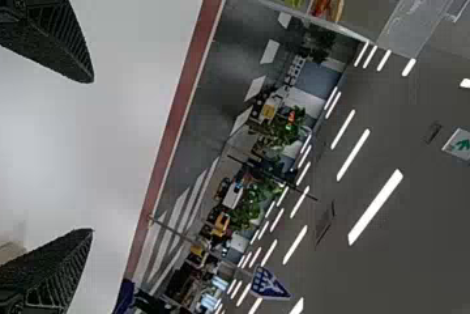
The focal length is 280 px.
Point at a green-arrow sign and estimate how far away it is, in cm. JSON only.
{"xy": [464, 143], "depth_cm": 248.0}
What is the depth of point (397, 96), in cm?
491.7
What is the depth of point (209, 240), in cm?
781.0
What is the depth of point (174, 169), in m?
3.770
